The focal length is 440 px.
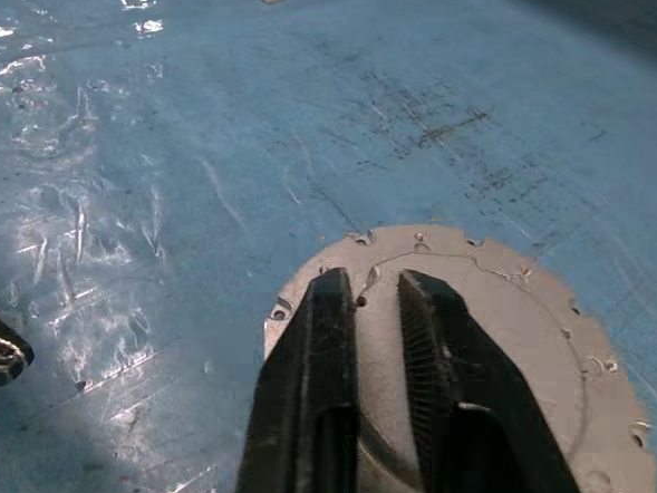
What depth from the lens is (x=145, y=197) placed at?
0.185 m

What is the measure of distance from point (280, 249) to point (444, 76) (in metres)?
0.173

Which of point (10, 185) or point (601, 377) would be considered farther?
point (10, 185)

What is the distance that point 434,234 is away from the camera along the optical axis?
129 mm

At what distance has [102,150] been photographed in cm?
20.1

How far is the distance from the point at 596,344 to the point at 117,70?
25.9 cm

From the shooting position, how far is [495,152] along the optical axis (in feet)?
0.755

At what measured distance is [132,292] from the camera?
15.6 cm

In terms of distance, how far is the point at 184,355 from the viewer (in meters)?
0.145

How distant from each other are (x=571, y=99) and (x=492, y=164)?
97 mm

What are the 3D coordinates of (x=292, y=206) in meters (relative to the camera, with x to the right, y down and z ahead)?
(-0.015, -0.017, 0.191)

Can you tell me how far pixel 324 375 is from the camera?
6.6cm

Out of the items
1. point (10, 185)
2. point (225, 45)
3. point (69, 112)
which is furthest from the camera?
point (225, 45)

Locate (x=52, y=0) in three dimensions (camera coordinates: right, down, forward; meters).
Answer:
(-0.187, -0.167, 0.289)

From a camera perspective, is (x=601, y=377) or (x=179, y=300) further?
(x=179, y=300)

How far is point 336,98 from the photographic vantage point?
0.807 ft

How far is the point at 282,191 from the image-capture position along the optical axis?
0.643 feet

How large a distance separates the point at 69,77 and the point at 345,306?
0.766 feet

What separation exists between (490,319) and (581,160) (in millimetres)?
169

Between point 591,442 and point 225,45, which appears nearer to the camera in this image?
point 591,442

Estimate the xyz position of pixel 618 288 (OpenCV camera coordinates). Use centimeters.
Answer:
(11.9, 1.7, 18.1)

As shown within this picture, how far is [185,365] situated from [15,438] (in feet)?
0.164

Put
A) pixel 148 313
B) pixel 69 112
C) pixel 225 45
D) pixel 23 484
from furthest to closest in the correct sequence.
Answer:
pixel 225 45
pixel 69 112
pixel 148 313
pixel 23 484
